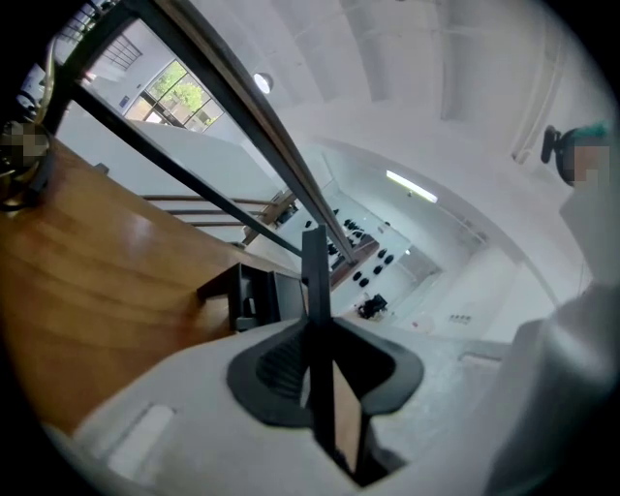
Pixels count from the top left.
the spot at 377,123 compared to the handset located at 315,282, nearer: The handset located at 315,282
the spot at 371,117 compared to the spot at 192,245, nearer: The spot at 192,245
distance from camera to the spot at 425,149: 4.6 feet
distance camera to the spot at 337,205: 13.7 feet
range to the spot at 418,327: 5.8 feet
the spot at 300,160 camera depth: 1.2 feet
